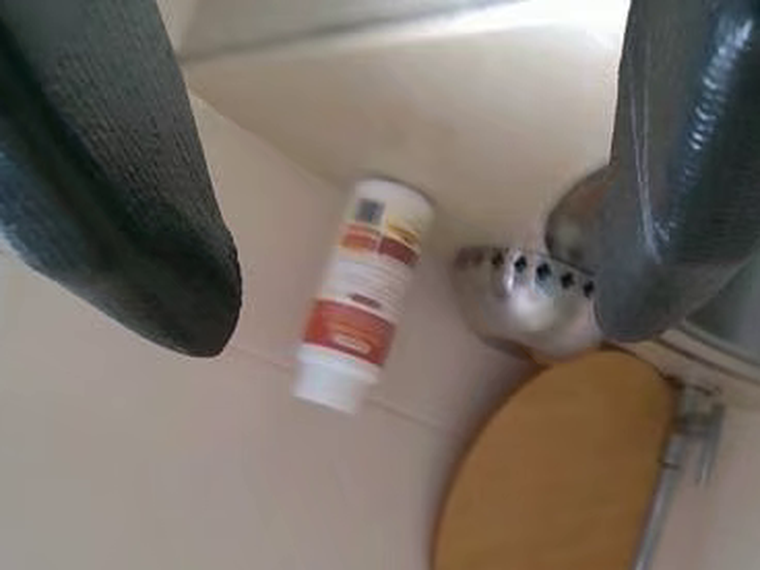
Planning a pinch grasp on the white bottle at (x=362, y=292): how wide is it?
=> around 0.047 m
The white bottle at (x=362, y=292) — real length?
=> around 0.132 m
